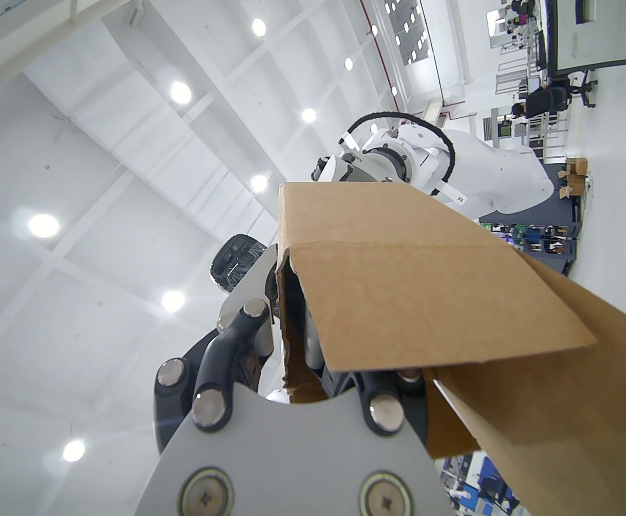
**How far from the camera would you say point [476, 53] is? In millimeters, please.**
Approximately 5272 millimeters.

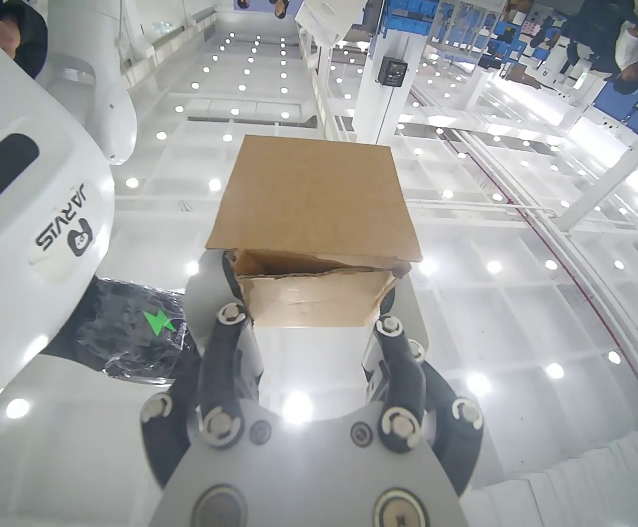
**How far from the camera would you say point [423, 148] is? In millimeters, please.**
Approximately 7777 millimeters.

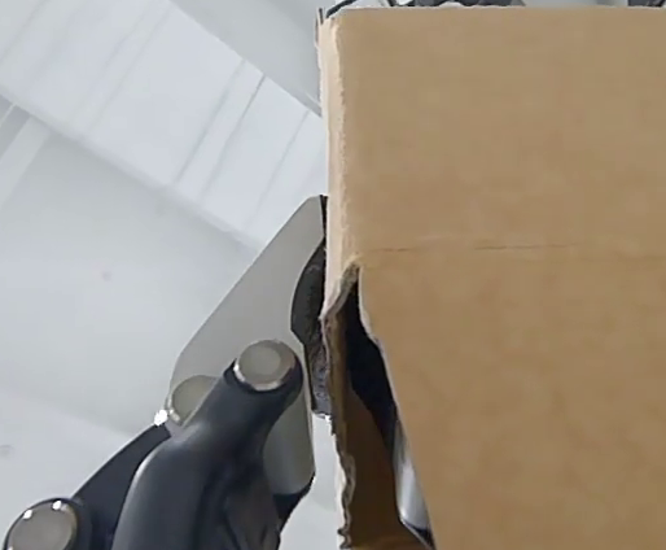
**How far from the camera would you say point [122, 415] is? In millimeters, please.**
Approximately 3366 millimeters.

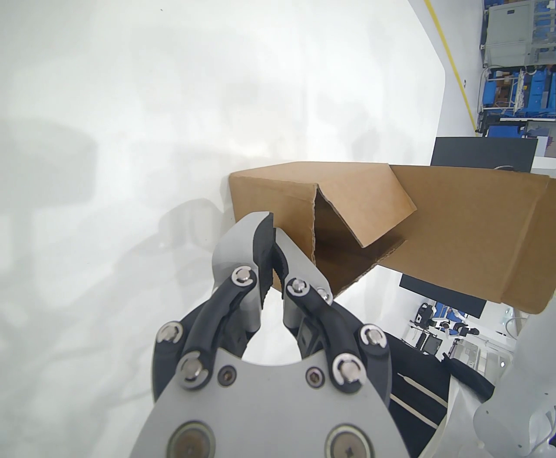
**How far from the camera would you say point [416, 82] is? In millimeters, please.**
Approximately 329 millimeters.

